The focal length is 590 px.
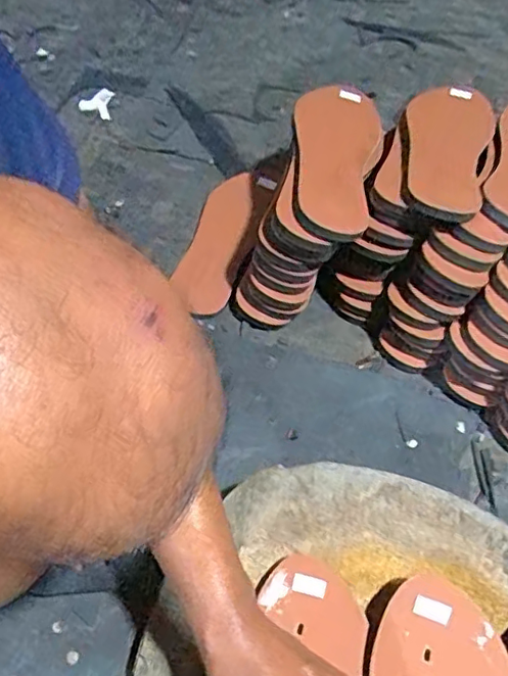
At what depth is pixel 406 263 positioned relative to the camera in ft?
1.938

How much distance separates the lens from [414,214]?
1.845 feet

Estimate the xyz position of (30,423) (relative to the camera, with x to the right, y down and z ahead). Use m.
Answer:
(-0.048, 0.019, 0.125)

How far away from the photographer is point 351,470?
0.484 m

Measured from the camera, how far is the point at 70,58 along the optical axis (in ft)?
3.037

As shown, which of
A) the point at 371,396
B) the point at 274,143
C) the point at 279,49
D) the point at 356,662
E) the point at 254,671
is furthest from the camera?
the point at 279,49

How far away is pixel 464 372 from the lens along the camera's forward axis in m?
0.600

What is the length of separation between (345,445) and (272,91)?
53.9 cm

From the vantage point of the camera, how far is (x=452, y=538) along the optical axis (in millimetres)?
462

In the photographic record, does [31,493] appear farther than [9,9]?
No

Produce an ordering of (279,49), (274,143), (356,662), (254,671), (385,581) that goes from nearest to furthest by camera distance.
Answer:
1. (254,671)
2. (356,662)
3. (385,581)
4. (274,143)
5. (279,49)

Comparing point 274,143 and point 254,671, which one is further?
point 274,143

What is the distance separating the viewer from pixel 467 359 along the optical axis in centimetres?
59.0

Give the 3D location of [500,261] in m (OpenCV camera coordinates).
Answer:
(0.225, -0.067, 0.546)

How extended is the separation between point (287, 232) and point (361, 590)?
1.045ft

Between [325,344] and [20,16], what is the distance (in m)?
0.747

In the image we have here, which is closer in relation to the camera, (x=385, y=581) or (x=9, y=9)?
(x=385, y=581)

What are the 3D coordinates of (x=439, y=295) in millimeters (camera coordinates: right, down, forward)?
(182, -40, 585)

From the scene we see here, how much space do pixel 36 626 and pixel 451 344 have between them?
18.45 inches

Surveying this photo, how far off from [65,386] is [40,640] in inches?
17.61

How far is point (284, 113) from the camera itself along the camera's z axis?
83.2 centimetres

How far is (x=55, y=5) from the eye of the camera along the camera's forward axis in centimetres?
96.3

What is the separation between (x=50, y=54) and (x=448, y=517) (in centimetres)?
87.4
